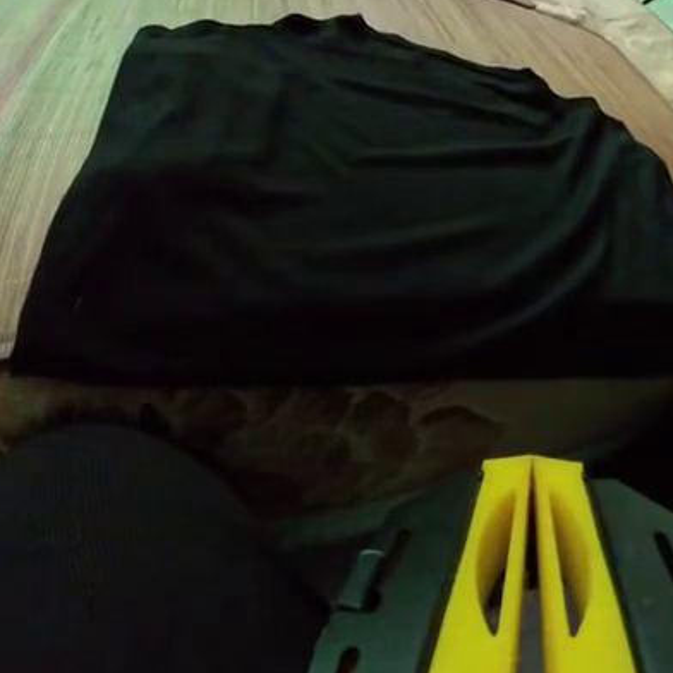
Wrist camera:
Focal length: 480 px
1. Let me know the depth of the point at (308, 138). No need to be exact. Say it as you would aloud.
Thirty-eight centimetres.
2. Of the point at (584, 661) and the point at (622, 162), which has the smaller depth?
The point at (584, 661).
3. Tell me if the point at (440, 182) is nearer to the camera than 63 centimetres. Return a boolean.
True
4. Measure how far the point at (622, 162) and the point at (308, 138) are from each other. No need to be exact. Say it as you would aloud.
Thirty-six centimetres.
